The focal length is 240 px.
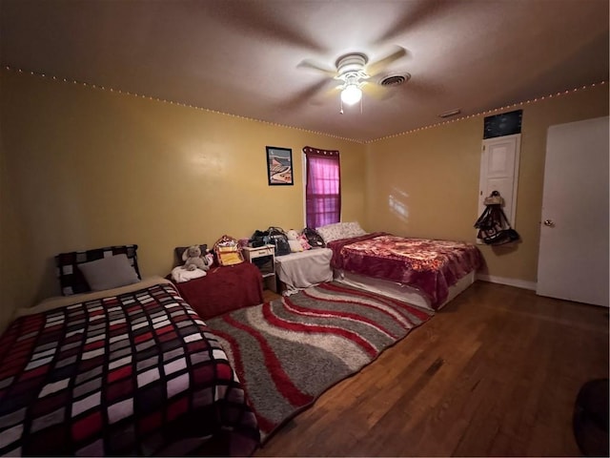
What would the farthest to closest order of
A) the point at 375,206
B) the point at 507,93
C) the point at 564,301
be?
the point at 375,206 → the point at 507,93 → the point at 564,301

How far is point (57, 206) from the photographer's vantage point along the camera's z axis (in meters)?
2.11

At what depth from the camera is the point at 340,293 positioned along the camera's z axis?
9.84 ft

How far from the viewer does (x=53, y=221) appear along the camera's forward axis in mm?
2100

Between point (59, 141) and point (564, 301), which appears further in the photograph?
point (59, 141)

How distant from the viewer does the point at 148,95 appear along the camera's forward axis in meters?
2.45

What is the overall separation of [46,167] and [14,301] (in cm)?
108

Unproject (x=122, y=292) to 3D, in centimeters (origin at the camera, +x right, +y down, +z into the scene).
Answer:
(-149, 52, 200)

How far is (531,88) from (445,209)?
1.64 m

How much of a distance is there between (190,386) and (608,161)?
63.6 inches

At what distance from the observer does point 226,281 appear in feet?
8.32

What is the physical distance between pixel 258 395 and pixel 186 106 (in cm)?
284

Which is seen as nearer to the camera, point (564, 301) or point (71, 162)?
point (564, 301)

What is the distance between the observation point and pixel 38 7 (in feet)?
4.34

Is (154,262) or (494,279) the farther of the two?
(494,279)

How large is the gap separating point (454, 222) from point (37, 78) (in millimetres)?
4753

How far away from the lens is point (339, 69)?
193 cm

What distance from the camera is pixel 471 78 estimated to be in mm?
2215

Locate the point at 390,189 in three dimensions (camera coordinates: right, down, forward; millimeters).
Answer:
(1497, -694, 4297)

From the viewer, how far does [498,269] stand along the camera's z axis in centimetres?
319

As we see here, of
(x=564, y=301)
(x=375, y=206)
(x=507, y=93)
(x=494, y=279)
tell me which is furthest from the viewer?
(x=375, y=206)

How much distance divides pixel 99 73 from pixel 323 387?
2.93m

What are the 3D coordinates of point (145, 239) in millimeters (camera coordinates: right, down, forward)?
(-1645, 103, 2523)
